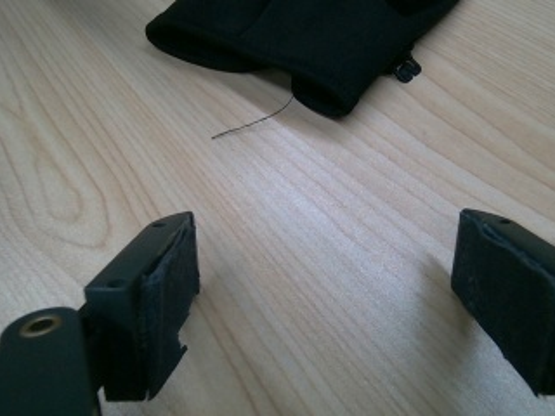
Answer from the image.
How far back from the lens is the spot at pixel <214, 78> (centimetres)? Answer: Around 14.6 centimetres
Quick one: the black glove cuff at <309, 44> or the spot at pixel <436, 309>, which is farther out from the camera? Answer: The black glove cuff at <309, 44>
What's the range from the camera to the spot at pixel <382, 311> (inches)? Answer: Around 3.9 inches
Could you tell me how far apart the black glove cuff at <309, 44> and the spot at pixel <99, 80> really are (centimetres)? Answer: Around 8.2 centimetres
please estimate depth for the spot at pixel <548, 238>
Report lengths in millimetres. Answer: Around 108 millimetres
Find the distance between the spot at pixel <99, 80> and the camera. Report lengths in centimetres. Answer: Around 14.8 centimetres
